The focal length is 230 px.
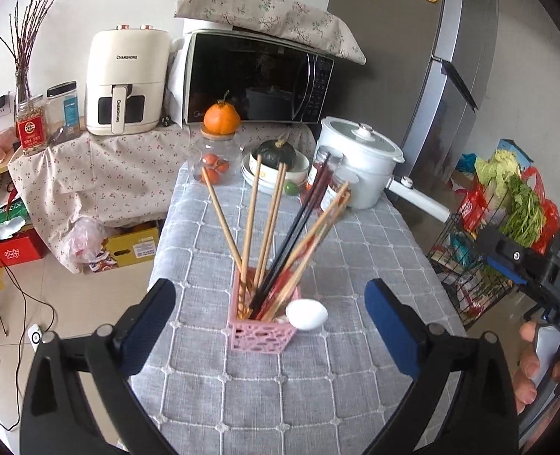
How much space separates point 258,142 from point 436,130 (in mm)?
626

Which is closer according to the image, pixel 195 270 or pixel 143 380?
pixel 143 380

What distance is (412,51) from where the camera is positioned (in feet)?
1.63

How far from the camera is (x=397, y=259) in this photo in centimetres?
48.4

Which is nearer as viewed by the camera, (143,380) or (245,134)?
(143,380)

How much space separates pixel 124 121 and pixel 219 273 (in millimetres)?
412

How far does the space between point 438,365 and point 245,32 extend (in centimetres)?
63.9

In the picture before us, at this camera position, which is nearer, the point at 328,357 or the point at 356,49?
the point at 328,357

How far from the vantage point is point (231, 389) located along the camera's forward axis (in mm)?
229

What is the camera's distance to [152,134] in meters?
0.51

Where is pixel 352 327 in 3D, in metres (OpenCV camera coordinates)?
(0.118, 0.162, 0.337)

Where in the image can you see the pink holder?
(259, 333)

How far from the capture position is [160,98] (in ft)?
1.62

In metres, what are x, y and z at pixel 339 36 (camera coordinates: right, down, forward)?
(0.189, -0.571, 0.501)

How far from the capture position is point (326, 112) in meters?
0.90

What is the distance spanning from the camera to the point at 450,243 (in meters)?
0.56

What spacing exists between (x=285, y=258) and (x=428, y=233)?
1.29m

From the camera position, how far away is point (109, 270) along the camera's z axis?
23.65 inches
